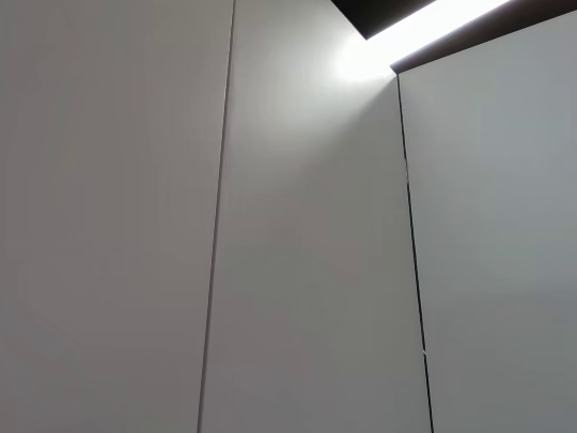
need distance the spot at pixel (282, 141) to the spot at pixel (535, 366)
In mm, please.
431 mm

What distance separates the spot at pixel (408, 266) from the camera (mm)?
984 mm

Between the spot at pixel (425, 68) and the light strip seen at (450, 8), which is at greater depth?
the light strip seen at (450, 8)

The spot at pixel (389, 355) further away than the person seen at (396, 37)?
I'd need a view that shows the person, and this one doesn't.

